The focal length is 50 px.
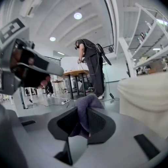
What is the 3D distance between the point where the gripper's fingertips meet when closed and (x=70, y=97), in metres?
1.622

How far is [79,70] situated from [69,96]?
1044 mm

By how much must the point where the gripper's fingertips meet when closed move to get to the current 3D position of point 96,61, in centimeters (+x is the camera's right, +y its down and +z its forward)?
(26.2, -48.6, 79.5)

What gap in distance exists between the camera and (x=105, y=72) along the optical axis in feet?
17.377

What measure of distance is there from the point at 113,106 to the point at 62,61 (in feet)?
20.483

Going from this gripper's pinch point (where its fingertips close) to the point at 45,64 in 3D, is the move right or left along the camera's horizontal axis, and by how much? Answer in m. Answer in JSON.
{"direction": "left", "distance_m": 0.065}

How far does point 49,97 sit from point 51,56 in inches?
197.04

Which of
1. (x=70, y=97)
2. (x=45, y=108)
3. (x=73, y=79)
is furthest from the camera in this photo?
(x=73, y=79)

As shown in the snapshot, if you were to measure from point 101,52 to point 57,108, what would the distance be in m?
1.421

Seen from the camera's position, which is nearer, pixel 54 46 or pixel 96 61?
pixel 96 61

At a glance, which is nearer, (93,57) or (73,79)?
(93,57)

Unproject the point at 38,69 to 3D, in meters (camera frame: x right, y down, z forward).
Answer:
(-0.090, -0.029, 0.073)

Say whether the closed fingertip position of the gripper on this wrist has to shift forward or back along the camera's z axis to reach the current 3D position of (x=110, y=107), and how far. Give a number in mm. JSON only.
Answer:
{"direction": "forward", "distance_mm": 580}

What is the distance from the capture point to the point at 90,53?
917 millimetres

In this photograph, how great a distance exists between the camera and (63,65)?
5.165 meters

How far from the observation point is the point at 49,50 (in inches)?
166.48

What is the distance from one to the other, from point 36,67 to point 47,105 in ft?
4.539

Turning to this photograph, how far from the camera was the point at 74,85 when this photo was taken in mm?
2467

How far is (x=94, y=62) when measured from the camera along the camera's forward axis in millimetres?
920

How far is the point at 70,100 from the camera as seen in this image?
1.301m

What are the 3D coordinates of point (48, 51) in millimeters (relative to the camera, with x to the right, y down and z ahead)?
(-4004, -3631, 4150)

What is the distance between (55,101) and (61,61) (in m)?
5.527

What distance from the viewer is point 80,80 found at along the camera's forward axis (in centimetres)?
216.8

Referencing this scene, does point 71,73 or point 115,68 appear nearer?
point 71,73

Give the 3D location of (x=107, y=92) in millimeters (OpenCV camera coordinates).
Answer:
(802, 276, 1609)

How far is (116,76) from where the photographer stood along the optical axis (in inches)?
188.08

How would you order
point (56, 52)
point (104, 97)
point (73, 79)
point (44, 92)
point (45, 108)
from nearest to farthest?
point (45, 108) < point (104, 97) < point (73, 79) < point (44, 92) < point (56, 52)
